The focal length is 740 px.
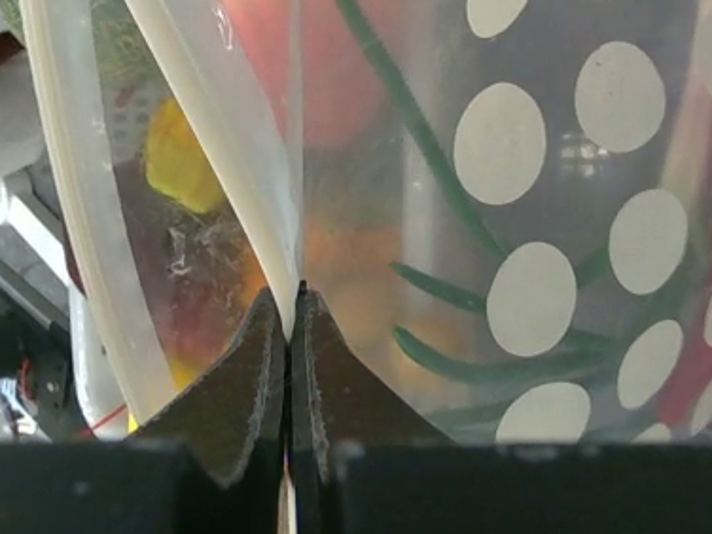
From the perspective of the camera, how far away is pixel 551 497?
0.112 ft

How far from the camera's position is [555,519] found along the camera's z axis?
0.110 feet

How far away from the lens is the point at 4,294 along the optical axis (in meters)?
0.74

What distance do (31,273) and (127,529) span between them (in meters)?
0.75

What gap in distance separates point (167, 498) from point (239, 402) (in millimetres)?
57

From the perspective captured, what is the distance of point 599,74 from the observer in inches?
7.78

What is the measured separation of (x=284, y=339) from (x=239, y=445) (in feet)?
0.14

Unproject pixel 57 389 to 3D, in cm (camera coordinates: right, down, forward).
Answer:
(-28.2, 11.6, 69.2)

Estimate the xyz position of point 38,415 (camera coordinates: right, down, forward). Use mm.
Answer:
(-314, 147, 723)

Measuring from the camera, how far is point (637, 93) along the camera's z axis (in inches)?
8.09

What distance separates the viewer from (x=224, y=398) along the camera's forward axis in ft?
0.30

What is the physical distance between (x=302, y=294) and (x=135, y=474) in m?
0.11

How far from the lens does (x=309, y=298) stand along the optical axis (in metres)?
0.14

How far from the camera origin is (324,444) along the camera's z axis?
0.08 metres

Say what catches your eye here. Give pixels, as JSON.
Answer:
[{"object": "white zipper strip", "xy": [173, 14]}]
